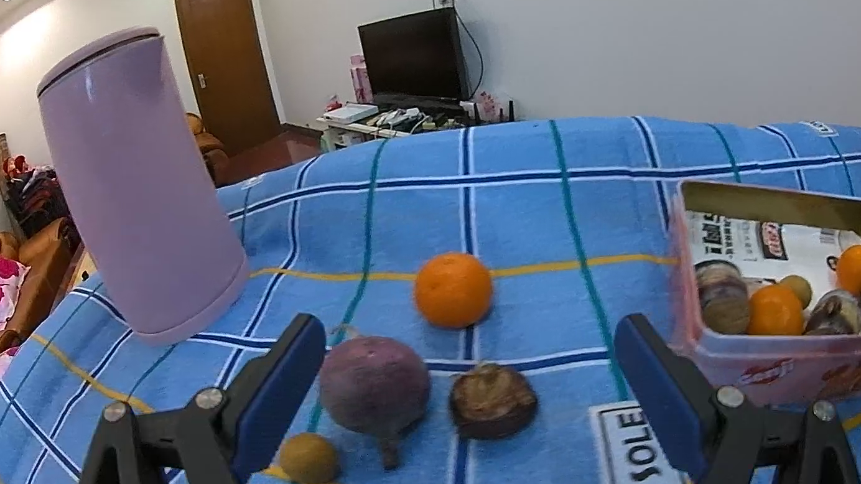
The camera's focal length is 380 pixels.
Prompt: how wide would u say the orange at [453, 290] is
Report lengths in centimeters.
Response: 4.7

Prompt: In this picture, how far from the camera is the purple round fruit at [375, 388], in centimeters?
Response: 14.1

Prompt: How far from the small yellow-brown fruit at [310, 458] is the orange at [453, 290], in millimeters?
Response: 118

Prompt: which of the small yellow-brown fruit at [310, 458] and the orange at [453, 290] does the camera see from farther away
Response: orange

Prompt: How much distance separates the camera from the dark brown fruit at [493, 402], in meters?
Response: 0.151

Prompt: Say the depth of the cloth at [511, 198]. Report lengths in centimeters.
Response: 29.0

